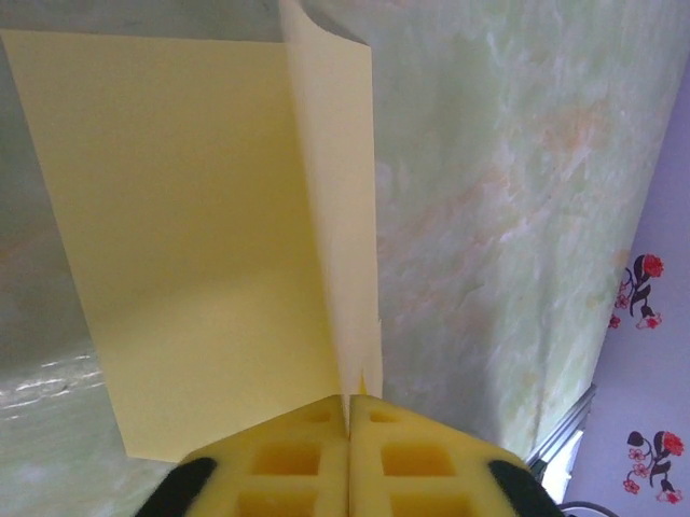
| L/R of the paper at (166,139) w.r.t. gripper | left |
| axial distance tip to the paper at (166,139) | 3 cm |
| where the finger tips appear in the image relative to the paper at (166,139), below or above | below |
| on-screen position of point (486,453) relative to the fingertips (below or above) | below |
